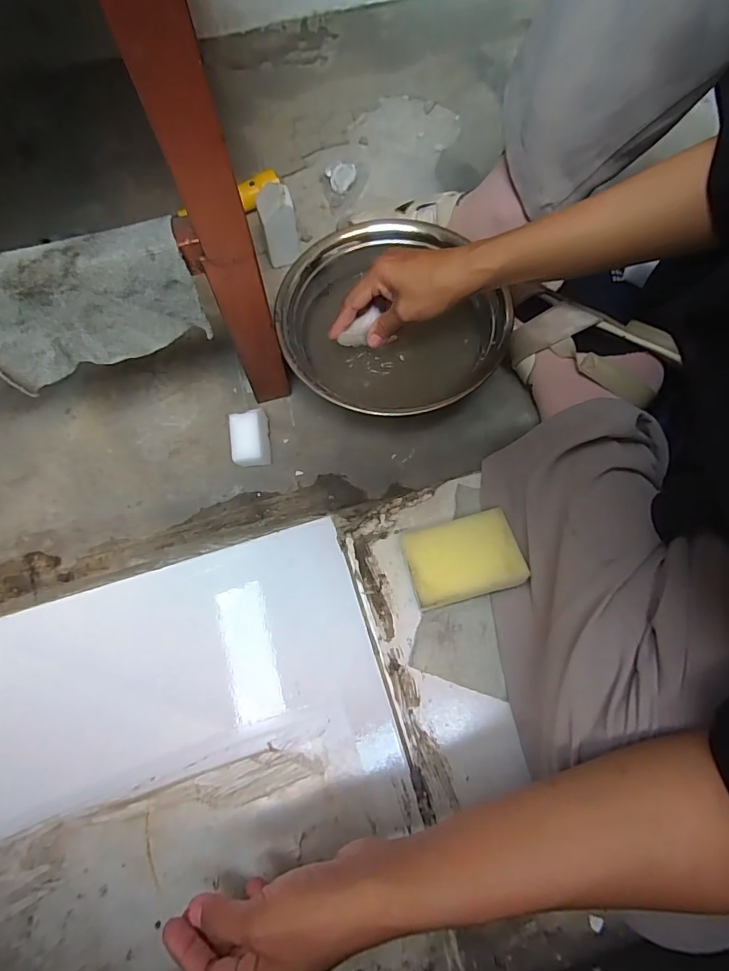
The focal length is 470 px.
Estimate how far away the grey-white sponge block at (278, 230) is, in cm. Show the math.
Opposite edges: (269, 182), (289, 265)
Actual size ≈ 9.9 cm
Size in the image = √((289 - 269)² + (265 - 182)²) = 85 px
Depth = focal length × actual size / size in the image = 470 × 9.9 / 85 = 54.7 cm
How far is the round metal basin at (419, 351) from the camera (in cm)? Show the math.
Opposite edges: (273, 318), (512, 318)
Actual size ≈ 25.6 cm
Size in the image = 512 - 273 = 239 px
Depth = focal length × actual size / size in the image = 470 × 25.6 / 239 = 50.3 cm
